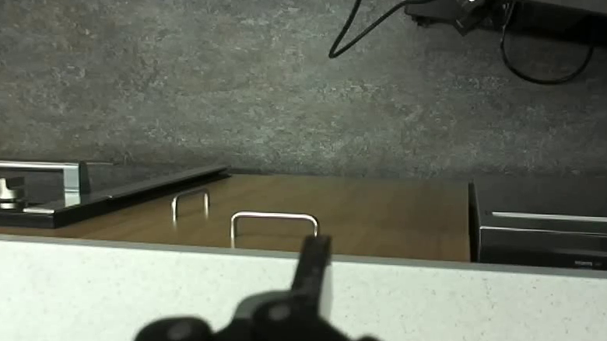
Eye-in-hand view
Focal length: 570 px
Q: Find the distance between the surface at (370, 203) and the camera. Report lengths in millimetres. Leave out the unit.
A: 961
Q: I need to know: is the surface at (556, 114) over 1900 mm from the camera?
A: no
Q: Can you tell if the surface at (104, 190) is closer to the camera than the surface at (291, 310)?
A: no
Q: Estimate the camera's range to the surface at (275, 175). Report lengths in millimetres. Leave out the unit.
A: 1481
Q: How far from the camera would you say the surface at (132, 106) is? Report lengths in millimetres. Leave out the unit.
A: 1648
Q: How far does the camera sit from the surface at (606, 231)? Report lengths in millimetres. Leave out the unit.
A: 554
